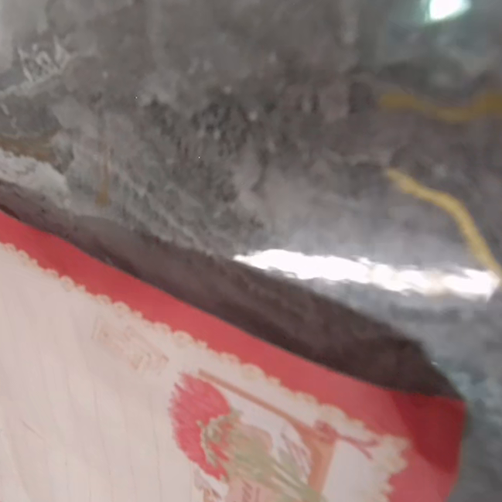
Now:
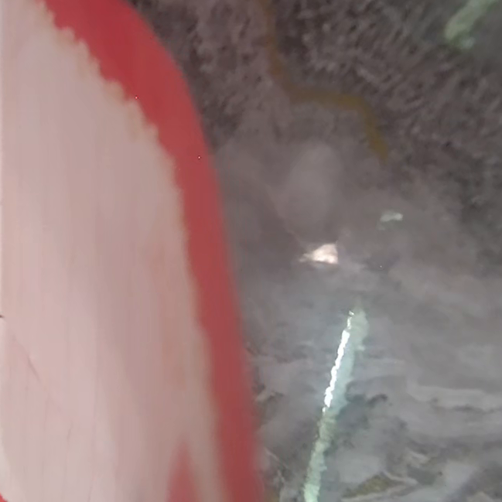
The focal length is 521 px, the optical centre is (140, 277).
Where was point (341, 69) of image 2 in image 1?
out of view
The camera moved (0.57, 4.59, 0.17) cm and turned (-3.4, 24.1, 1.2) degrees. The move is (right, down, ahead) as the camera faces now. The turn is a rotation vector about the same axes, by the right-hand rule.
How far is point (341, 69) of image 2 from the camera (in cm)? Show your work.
In image 1: out of view, so can't triangulate
Depth ~ 8.1 cm
